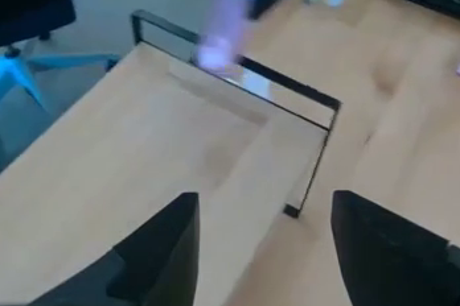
I need to know whether the pink-tinted bottle near (x=225, y=15) is less than 0.09m from the hand's fingertips. Format: JSON
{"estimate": false}

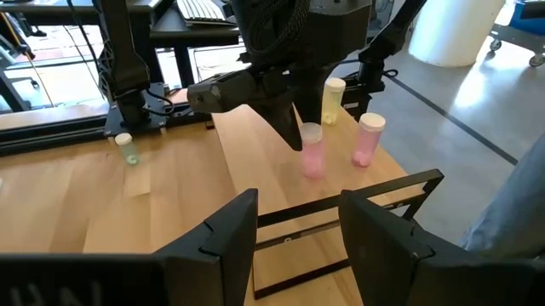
I need to know whether the yellow bottle is less than 0.16m from the hand's fingertips. Format: JSON
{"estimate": false}

